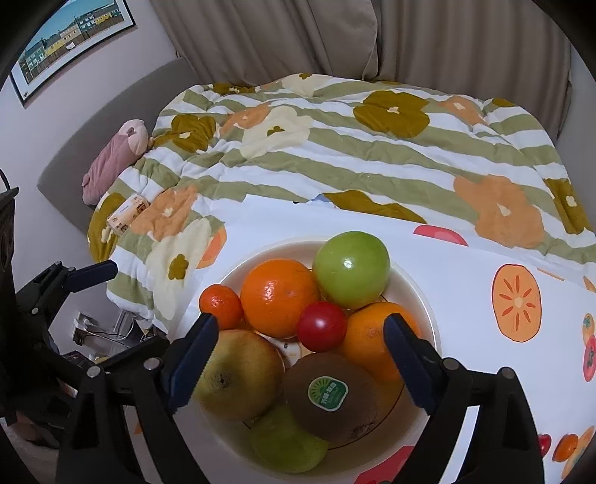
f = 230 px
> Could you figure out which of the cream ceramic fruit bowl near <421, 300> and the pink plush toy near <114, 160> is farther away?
The pink plush toy.
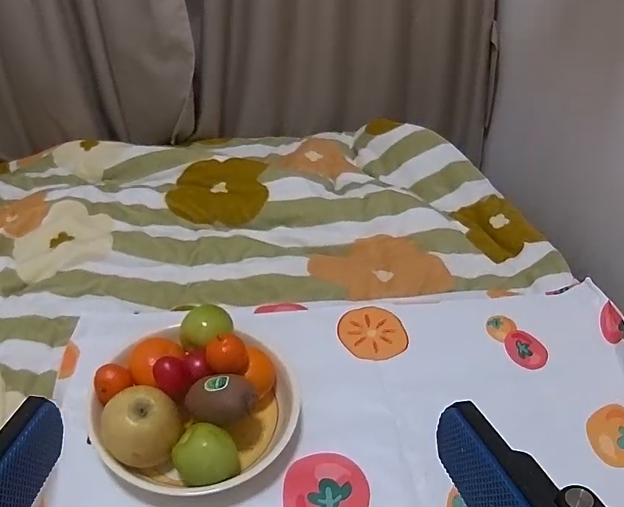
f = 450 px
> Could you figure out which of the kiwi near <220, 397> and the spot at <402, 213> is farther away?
The spot at <402, 213>.
